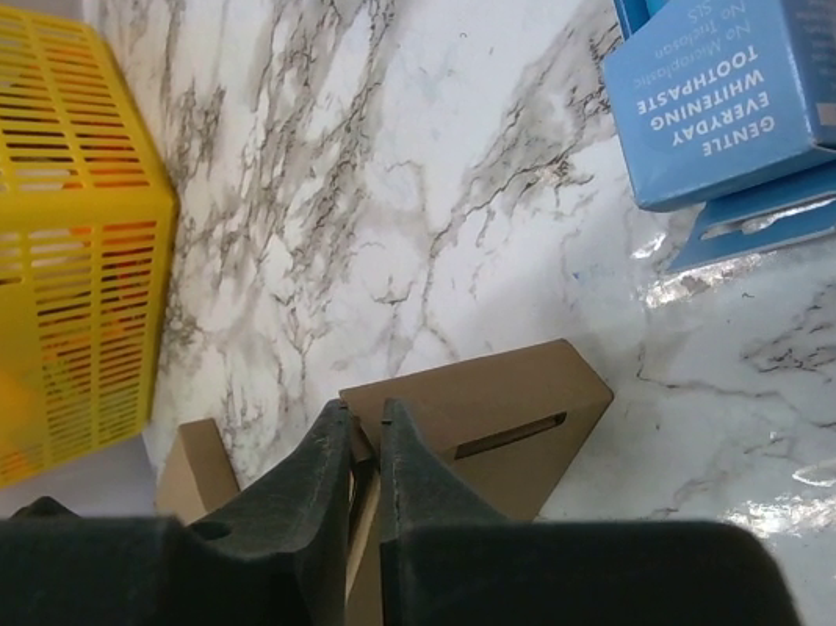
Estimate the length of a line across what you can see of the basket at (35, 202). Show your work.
Actual span ~ 46.0 cm
Edge pixels: (32, 14), (32, 474)
Apparent span = 474 - 14 = 460 px
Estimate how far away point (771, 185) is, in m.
0.134
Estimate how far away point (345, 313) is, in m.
0.311
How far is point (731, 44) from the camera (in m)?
0.113
